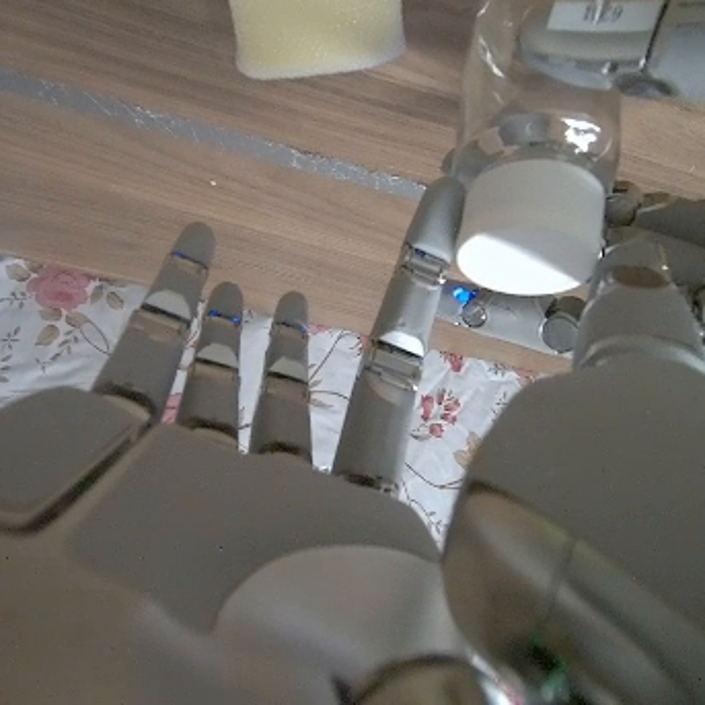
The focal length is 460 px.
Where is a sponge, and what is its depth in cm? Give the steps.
Location: (315, 13)
Edge pixels: (235, 22), (401, 22)
Size in the image = 401 − 235 = 166 px
Real size ≈ 7.1 cm
Depth = focal length × real size / size in the image = 460 × 7.1 / 166 = 19.7 cm
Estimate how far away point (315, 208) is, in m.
0.349
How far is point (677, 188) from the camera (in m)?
0.285
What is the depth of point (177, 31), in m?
0.231
